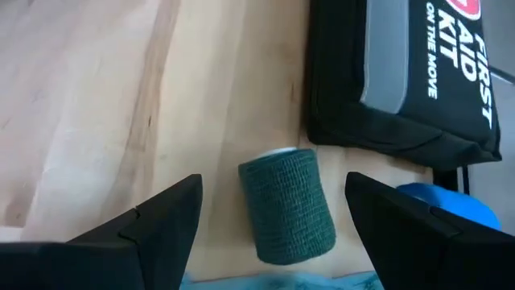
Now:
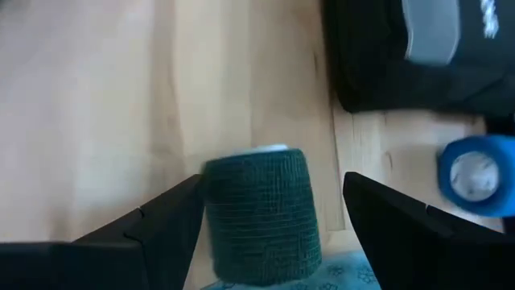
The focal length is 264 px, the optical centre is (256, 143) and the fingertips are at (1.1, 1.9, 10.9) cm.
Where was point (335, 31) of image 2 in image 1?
[311, 69]
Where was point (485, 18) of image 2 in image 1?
[431, 80]
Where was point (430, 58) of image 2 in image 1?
[381, 106]
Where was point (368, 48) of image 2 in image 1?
[333, 89]
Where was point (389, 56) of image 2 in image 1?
[349, 98]
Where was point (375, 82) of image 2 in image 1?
[335, 119]
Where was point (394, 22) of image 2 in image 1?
[356, 71]
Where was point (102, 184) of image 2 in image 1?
[71, 168]
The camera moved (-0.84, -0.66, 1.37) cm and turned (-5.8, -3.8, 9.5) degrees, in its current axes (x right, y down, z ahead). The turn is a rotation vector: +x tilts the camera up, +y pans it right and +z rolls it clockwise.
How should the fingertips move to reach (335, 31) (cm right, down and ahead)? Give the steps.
Match in image 1: (311, 69)
Lens distortion: small
Corrected for the turn = (311, 69) rotated by (5.8, 3.8, -9.5) degrees = (316, 28)
Shift in x = 316 - 335 = -19 px
Pixels from centre = 316 - 256 = 60 px
Depth = (focal length × move right - pixels from centre × move ahead) / shift = (264 × (-0.84) - 60 × 1.37) / (-19) = (-221.76 - 82.2) / (-19) = -303.96 / (-19) = 16.0 cm
Right of the camera = (x - centre x) × depth / focal length = (335 - 256) × 16.0 / 264 = 4.8 cm
Down from the camera = (y - centre y) × depth / focal length = (31 - 143) × 16.0 / 264 = -6.8 cm
Offset = (right, down, depth) - fingertips = (4.8, -6.8, 16.0) - (1.1, 1.9, 10.9) = (3.7, -8.7, 5.1) cm
Would closing now pinch that exact spot? no
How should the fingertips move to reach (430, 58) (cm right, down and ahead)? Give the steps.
Match in image 1: (381, 106)
Lens distortion: small
Corrected for the turn = (381, 106) rotated by (5.8, 3.8, -9.5) degrees = (396, 54)
Shift in x = 396 - 430 = -34 px
Pixels from centre = 396 - 256 = 140 px
Depth = (focal length × move right - pixels from centre × move ahead) / shift = (264 × (-0.84) - 140 × 1.37) / (-34) = (-221.76 - 191.8) / (-34) = -413.56 / (-34) = 12.2 cm
Right of the camera ≈ 8.2 cm
Down from the camera ≈ -4.0 cm
Offset = (right, down, depth) - fingertips = (8.2, -4.0, 12.2) - (1.1, 1.9, 10.9) = (7.1, -5.9, 1.3) cm
Would closing now pinch that exact spot? no
